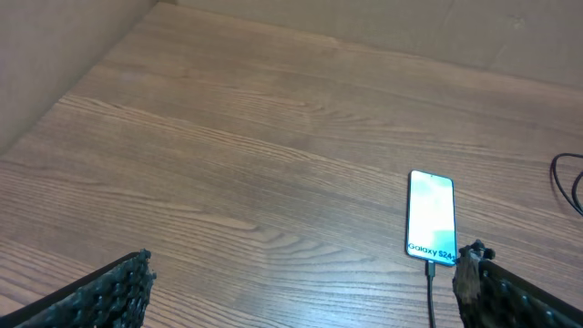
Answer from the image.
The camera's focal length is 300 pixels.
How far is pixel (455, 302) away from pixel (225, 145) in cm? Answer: 44.1
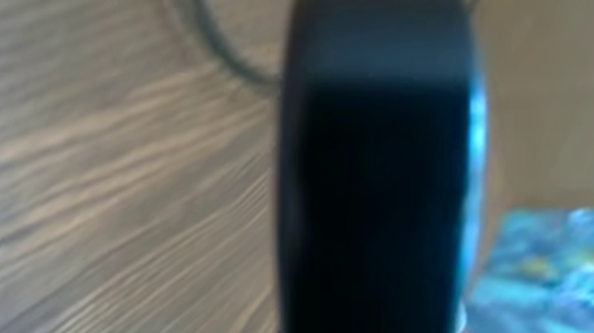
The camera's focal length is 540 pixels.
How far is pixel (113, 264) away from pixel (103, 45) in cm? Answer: 11.7
